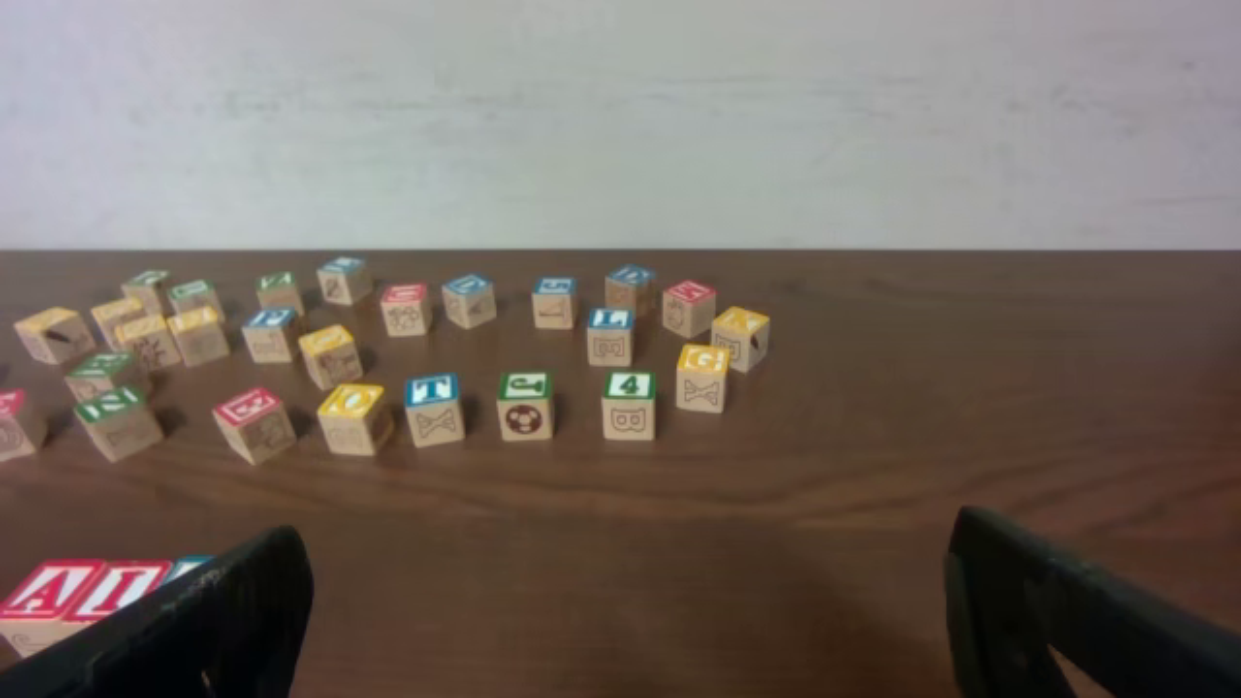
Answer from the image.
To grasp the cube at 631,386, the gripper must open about 3 cm.
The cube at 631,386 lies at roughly 37 cm from the camera.
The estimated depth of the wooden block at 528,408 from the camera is 37 cm.
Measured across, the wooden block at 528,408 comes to 3 cm.
